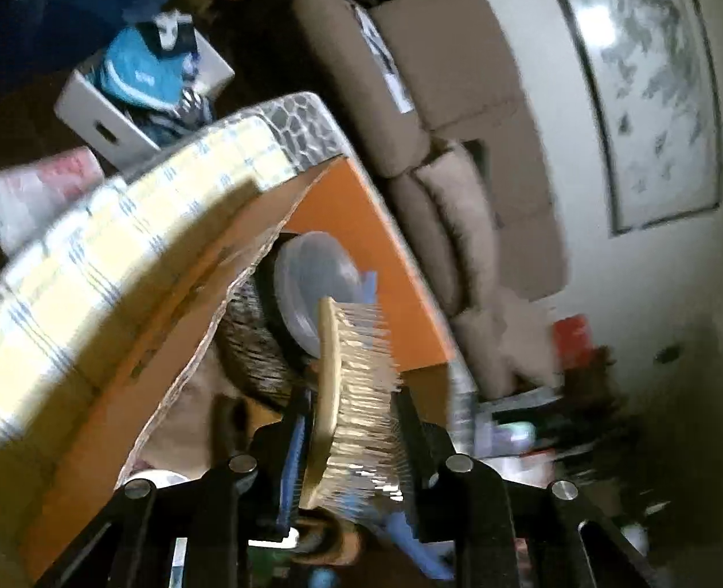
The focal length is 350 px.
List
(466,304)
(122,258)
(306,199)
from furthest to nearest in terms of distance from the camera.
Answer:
(466,304) → (306,199) → (122,258)

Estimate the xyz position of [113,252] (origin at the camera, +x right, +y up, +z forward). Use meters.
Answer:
(-0.131, 0.024, 0.154)

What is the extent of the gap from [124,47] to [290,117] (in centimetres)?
41.2

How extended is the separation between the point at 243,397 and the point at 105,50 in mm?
635

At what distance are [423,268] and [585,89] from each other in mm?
1337

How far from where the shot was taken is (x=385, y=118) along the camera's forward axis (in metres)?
0.87

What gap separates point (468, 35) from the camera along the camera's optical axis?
3.725ft

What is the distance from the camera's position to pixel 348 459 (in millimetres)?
108

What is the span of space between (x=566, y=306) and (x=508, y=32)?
5.986 feet

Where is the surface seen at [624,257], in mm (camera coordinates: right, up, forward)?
(1751, 256, 1876)

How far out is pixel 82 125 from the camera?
1.356ft

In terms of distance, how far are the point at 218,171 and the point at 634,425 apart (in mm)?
4195

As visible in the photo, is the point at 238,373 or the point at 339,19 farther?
the point at 339,19

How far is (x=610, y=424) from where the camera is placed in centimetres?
266.1

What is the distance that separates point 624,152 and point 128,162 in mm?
2168

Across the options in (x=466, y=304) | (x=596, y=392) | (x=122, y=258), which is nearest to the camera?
(x=122, y=258)

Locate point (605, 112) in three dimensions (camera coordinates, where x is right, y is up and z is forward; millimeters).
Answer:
(1269, 953, 1333)

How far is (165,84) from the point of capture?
1.595 feet

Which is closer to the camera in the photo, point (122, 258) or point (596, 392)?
point (122, 258)

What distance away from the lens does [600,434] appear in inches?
104.87

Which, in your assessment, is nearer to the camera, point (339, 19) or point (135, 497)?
point (135, 497)

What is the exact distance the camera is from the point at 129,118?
1.476 feet

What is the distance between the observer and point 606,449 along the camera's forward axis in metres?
2.70
